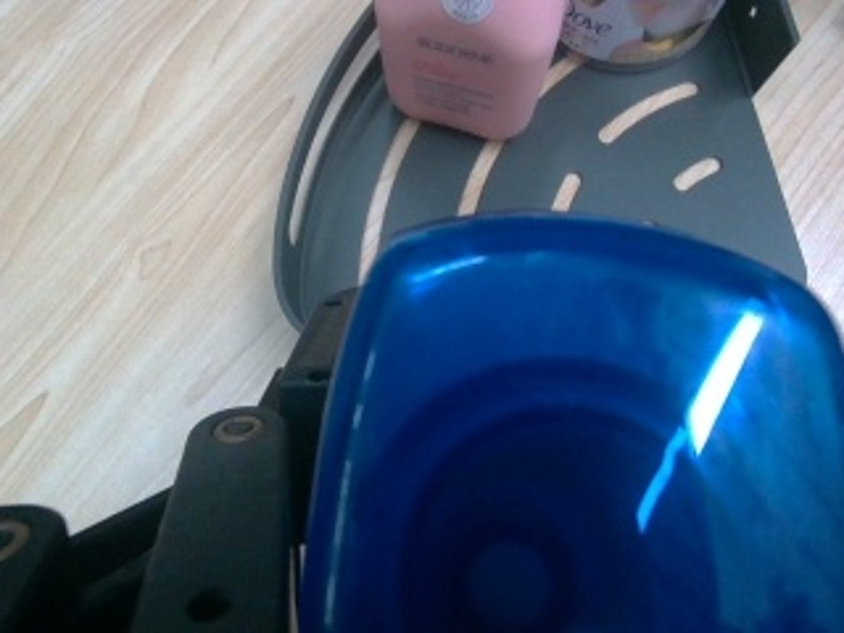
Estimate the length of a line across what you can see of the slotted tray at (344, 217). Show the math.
True size ≈ 21.7 cm
Edges: (287, 170), (767, 154)
Apparent size = √((767 − 287)² + (170 − 154)²) = 480 px
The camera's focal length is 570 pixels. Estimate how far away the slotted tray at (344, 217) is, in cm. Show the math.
Depth = focal length × true size / apparent size = 570 × 21.7 / 480 = 25.8 cm
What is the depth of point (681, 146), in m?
0.27
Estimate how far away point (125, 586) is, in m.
0.07
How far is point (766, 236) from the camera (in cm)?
25.3
